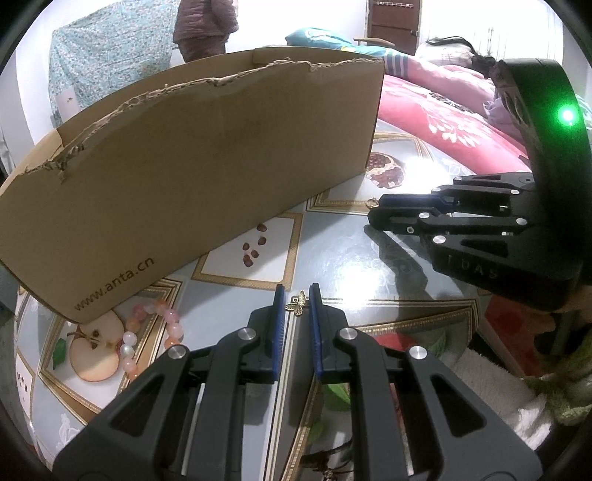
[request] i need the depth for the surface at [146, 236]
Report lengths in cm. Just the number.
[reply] 10.9
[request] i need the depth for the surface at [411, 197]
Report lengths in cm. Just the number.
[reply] 14.5
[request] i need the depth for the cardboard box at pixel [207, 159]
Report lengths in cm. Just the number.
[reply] 10.7
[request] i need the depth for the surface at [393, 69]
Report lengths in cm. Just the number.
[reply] 51.3
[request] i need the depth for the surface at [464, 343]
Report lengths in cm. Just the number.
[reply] 10.5
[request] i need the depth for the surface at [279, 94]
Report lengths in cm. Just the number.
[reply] 10.6
